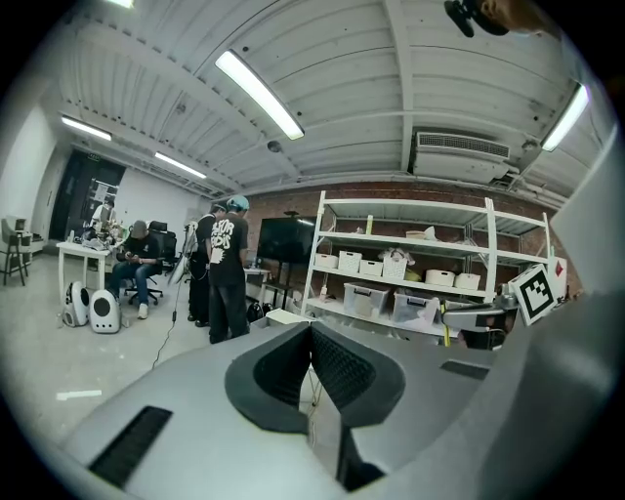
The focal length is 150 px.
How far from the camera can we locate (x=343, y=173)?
2.365m

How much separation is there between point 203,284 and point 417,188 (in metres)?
3.383

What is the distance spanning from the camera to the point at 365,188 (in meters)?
2.282

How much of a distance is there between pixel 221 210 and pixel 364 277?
2049mm

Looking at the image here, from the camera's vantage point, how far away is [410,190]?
195.7 centimetres

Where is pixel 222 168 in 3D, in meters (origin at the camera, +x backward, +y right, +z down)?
(-3.081, -2.240, -2.128)

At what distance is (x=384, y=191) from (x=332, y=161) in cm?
112.1

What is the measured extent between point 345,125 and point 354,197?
1.125 meters

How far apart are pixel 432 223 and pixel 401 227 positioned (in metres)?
0.445

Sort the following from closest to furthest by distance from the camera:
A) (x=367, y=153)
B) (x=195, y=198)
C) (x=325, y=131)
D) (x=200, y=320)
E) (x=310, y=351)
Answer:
(x=310, y=351), (x=200, y=320), (x=325, y=131), (x=367, y=153), (x=195, y=198)

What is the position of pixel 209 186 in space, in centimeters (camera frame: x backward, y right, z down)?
(-374.9, -310.4, -204.2)

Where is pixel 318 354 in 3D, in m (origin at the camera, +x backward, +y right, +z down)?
(-0.099, 0.006, 0.077)

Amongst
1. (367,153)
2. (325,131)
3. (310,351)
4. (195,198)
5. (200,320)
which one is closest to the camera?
(310,351)

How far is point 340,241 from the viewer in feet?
6.970

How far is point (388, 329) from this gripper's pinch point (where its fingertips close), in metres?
1.681

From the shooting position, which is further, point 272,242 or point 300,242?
point 272,242

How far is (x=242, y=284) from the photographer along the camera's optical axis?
1373mm

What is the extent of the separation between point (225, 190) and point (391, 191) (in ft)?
15.228

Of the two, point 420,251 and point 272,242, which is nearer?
point 420,251

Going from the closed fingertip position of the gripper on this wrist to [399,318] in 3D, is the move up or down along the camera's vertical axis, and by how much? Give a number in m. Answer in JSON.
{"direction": "down", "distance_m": 0.591}

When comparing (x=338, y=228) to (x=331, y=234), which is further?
(x=338, y=228)

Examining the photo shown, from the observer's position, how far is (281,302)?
2696 millimetres

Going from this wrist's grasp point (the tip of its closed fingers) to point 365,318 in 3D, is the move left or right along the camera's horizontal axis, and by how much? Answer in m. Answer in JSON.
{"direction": "right", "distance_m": 0.551}

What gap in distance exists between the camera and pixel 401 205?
4.801ft

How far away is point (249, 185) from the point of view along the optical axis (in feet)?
12.780

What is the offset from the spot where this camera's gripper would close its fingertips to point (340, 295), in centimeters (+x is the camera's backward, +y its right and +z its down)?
(-214.2, 45.2, 62.4)

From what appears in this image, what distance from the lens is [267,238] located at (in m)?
2.513
